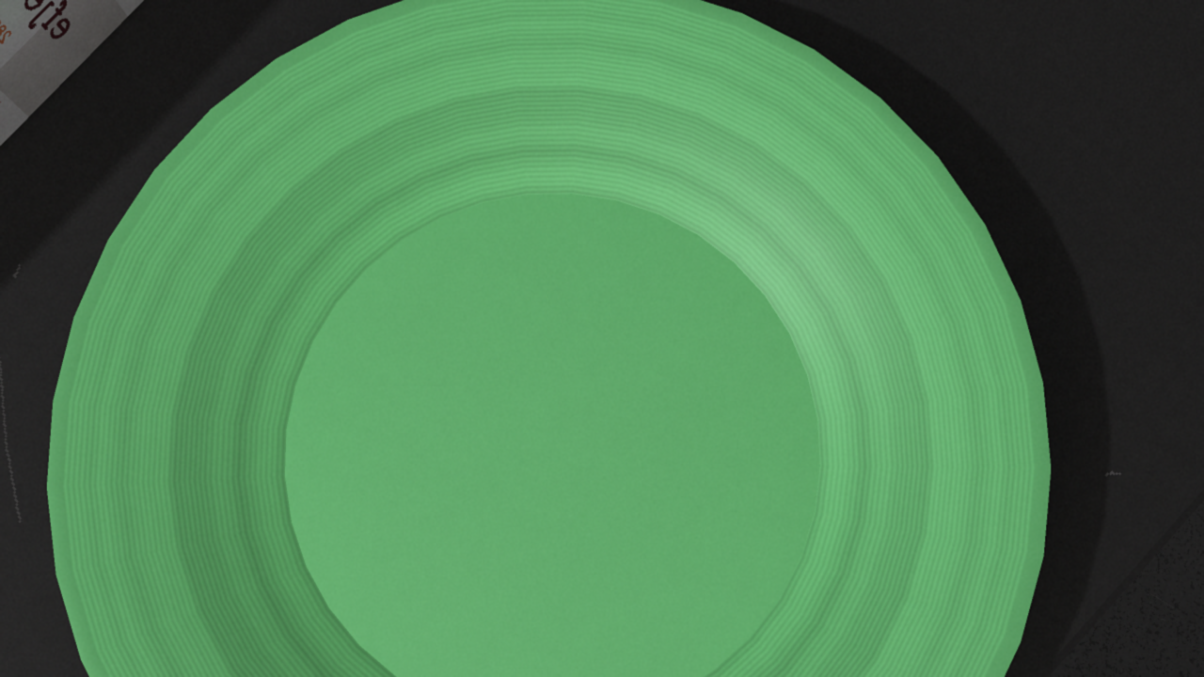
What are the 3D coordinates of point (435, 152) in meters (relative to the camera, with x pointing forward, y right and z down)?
(0.291, -0.035, -0.039)

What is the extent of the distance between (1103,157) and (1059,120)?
12 millimetres

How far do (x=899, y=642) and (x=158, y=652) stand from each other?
0.463 ft

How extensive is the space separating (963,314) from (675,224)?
0.205ft

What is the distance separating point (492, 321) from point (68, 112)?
10.6 centimetres

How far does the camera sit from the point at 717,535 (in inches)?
10.95

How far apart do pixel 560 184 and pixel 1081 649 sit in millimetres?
844

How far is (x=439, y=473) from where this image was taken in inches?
11.05

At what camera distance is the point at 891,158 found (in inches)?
11.01

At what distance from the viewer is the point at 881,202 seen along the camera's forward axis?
11.06 inches

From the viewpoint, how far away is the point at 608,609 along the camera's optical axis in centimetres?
27.5

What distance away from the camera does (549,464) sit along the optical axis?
281 millimetres

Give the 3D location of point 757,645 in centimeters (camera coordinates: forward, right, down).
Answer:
(27.2, 3.1, 6.1)

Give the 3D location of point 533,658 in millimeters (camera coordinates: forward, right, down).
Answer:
(273, -14, 64)

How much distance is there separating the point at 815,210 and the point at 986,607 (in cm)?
8.6

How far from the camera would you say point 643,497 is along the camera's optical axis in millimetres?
280

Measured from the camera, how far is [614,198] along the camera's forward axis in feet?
0.96

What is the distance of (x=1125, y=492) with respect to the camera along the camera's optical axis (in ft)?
0.93
